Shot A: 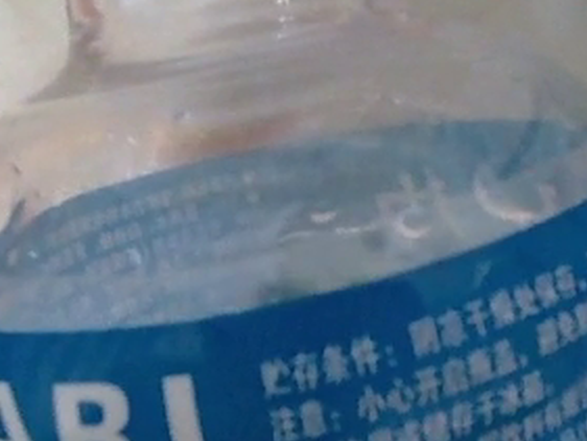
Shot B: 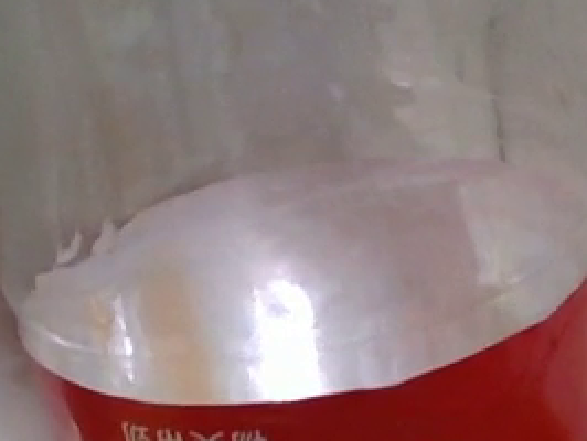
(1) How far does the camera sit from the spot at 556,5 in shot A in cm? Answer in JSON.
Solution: {"value_cm": 9.7}
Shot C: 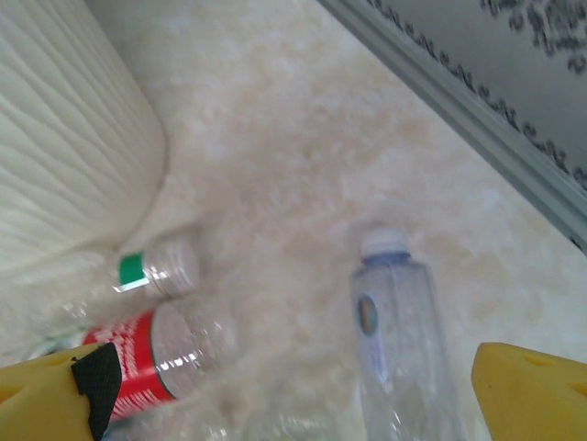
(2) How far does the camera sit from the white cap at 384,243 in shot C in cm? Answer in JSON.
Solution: {"value_cm": 25.3}
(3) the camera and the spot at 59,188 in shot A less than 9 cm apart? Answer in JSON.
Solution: {"value": true}
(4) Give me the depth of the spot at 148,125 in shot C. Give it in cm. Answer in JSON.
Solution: {"value_cm": 31.3}
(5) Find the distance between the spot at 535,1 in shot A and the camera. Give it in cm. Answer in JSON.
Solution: {"value_cm": 9.7}
